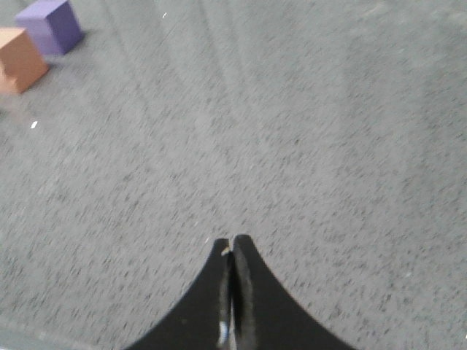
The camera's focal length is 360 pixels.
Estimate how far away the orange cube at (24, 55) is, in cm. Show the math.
Real size ≈ 8.1 cm
Edge pixels: (24, 28), (24, 90)
Size in pixels = 90 - 28 = 62 px
Depth = focal length · real size / size in pixels = 360 · 8.1 / 62 = 47.0 cm
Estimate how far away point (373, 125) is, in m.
0.35
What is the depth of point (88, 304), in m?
0.26
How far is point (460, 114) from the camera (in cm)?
34.2
